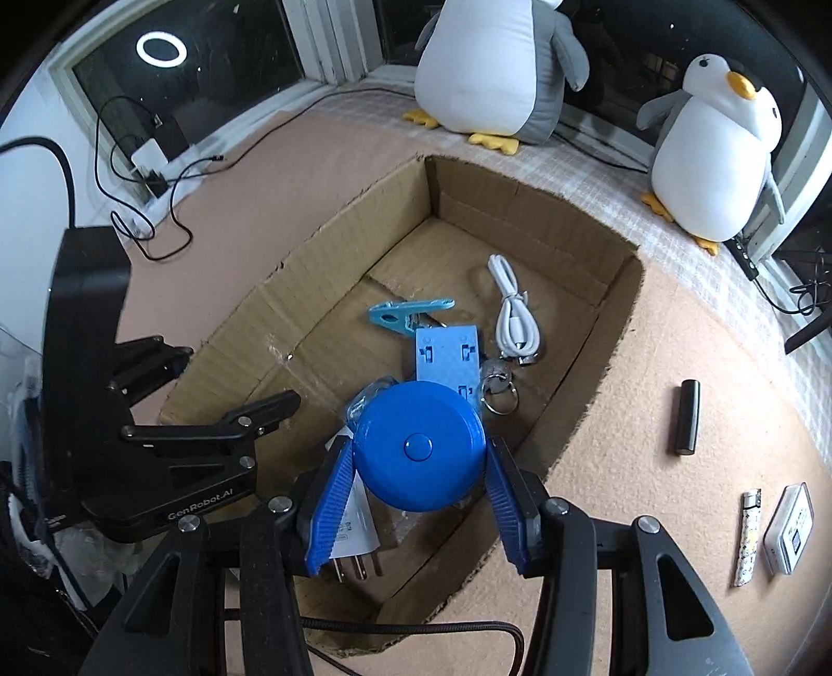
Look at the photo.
How wide do my fingers need to spread to hold the blue round disc? [centimetres] -> ~4.8 cm.
What is the distance between the camera and the blue round disc? [centimetres] -> ~11.1 cm.
